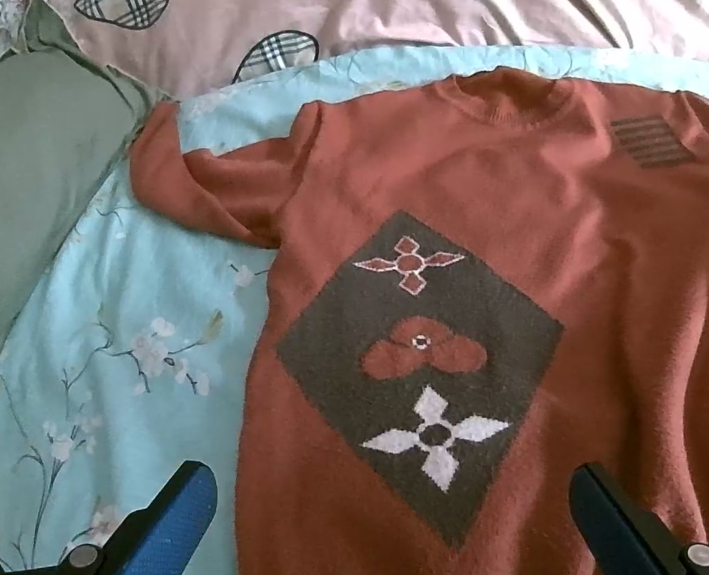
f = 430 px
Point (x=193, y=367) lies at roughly 27 centimetres from the camera.
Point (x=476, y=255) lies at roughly 29 centimetres from the camera.
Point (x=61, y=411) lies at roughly 26 centimetres from the camera.
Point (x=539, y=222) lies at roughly 31 centimetres from the camera.
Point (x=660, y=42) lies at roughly 47 centimetres from the camera.
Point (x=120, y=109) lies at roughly 53 centimetres from the camera.
